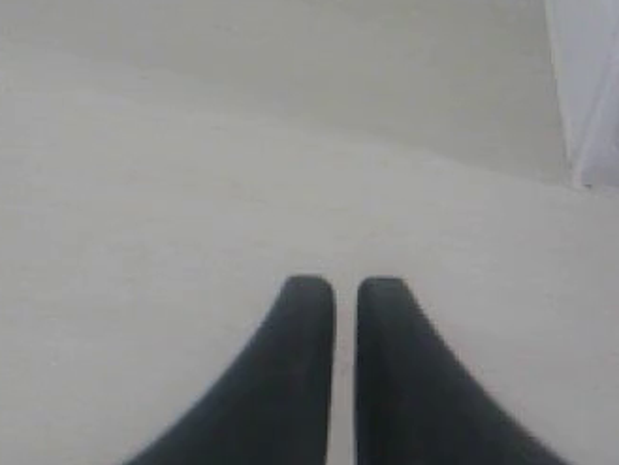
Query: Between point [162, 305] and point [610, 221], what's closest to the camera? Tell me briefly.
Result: Point [162, 305].
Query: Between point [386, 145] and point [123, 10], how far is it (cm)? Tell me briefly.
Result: I get 20.0 centimeters.
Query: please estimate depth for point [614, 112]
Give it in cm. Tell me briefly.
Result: Maybe 45.5 centimeters.
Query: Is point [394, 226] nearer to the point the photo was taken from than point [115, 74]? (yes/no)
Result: Yes
